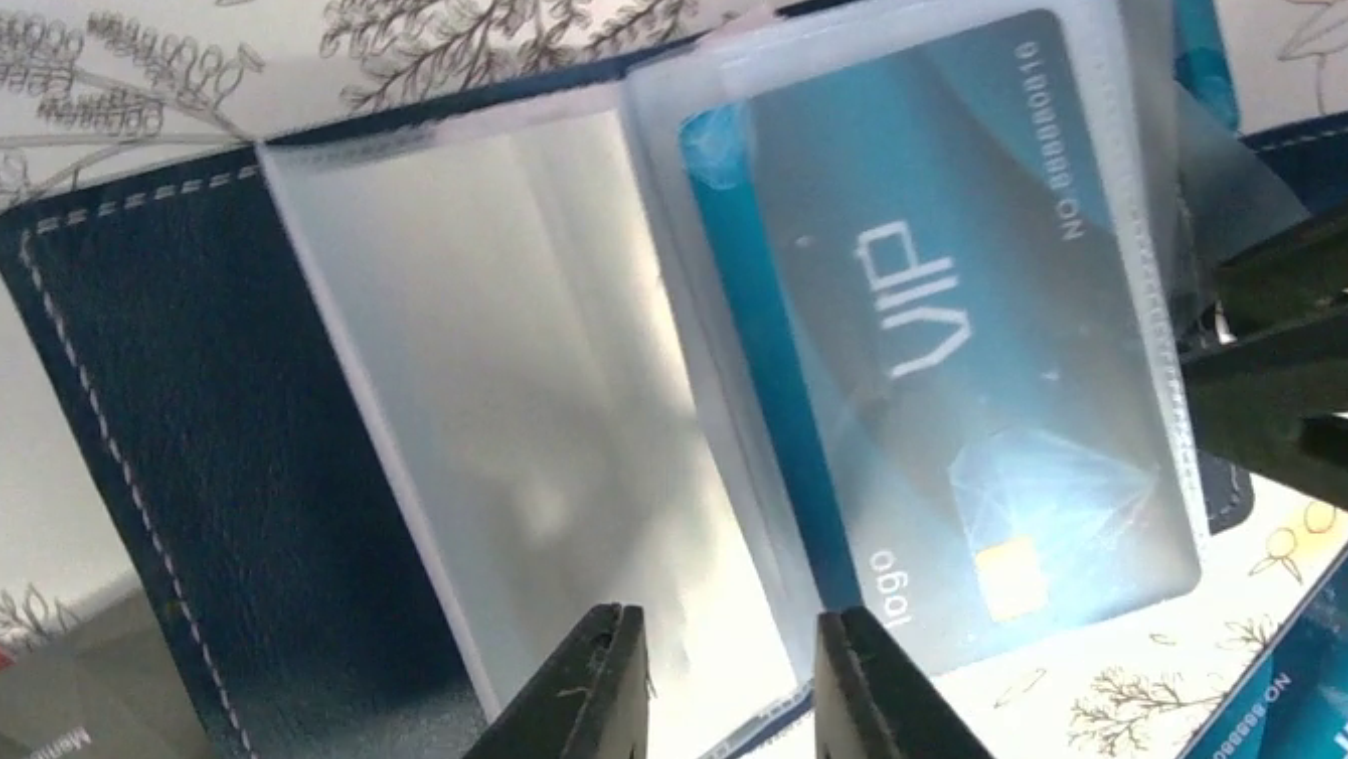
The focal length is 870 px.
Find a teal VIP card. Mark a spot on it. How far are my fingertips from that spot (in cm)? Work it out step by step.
Where the fingertips would meet: pixel (734, 653), depth ≈ 9.5 cm
Teal VIP card: pixel (900, 184), depth ≈ 11.8 cm
Ahead = object depth - fingertip depth = 11.8 - 9.5 = 2.3 cm
Right of the fingertips ≈ 2.3 cm
Down from the fingertips ≈ -5.5 cm
Distance = sqrt(ahead^2 + right^2 + down^2) = sqrt(2.3^2 + 2.3^2 + (-5.5)^2) = 6.4 cm
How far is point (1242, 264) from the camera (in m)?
0.13
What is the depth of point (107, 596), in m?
0.12
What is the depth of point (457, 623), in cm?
10.4
